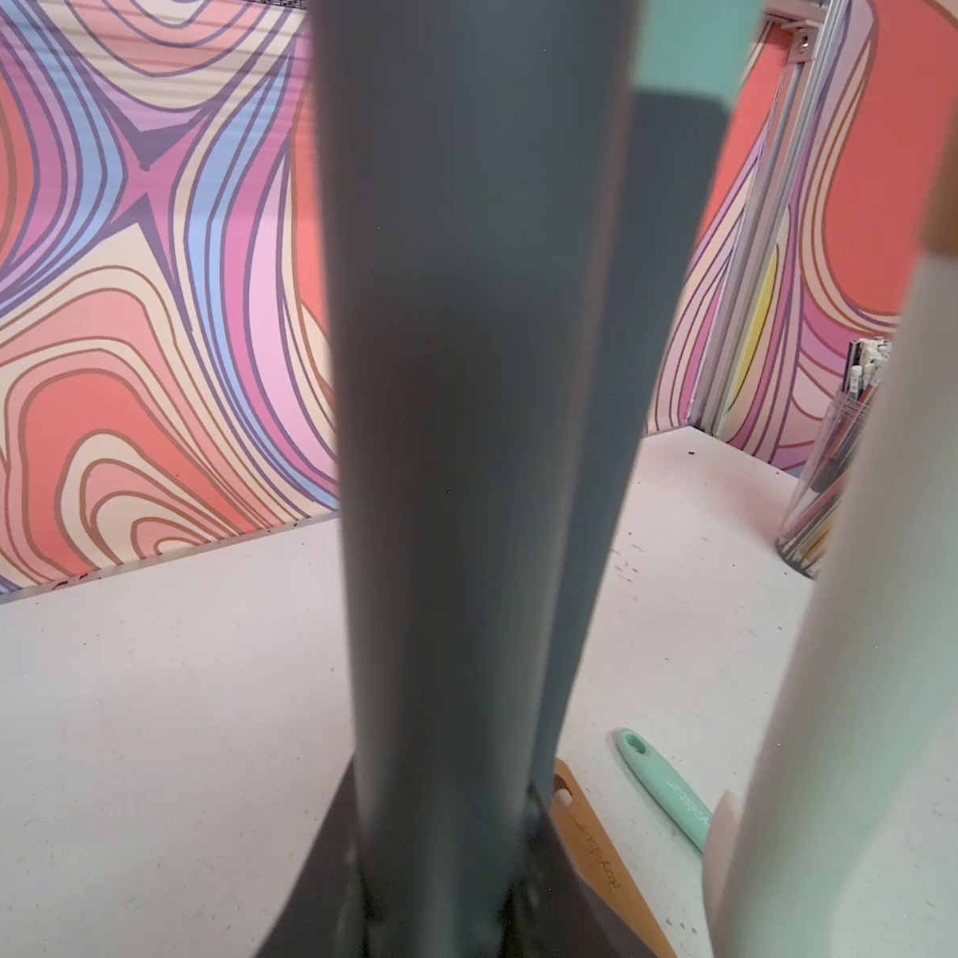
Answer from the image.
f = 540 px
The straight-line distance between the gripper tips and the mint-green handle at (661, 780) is 28.2 cm.
